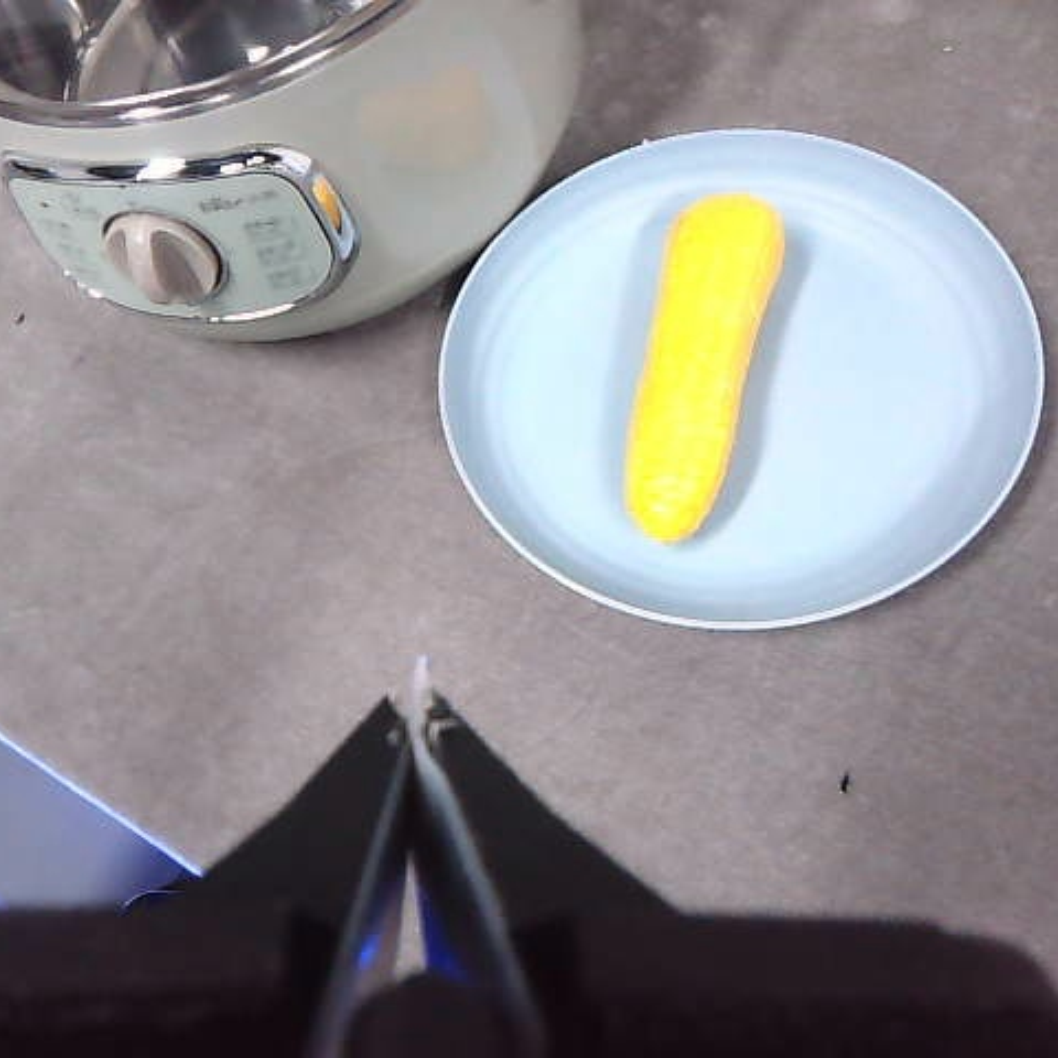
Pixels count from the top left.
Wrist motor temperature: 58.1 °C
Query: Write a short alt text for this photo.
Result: A robot gripper points toward a plate holding a piece of corn, next to a kitchen appliance on a grey surface.
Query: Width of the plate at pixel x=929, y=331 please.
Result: I'd say 20.0 centimetres.
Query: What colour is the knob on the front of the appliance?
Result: The knob is a greyish beige.
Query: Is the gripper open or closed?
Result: The gripper is closed, with its tips together.
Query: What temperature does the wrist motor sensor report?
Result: The wrist motor sensor reports 58.1 °C.
